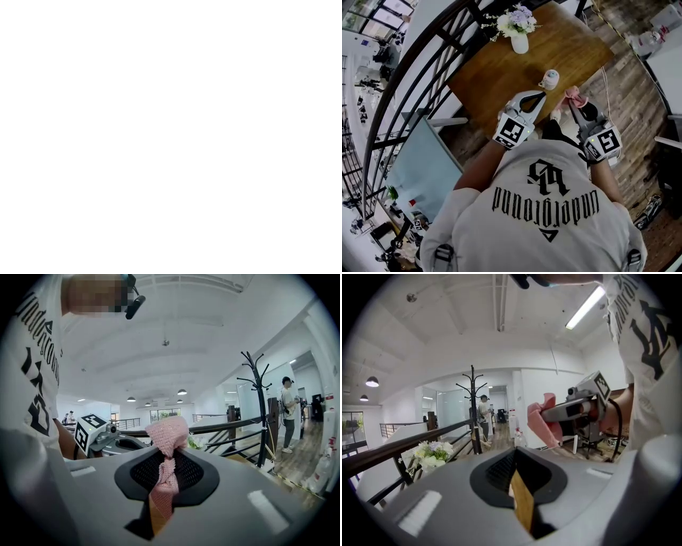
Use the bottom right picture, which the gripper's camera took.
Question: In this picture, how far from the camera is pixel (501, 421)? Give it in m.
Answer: 5.628 m

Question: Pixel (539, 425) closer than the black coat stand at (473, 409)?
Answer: yep

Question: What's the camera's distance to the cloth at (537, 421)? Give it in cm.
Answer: 13.5 cm

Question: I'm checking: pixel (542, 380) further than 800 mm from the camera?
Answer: yep

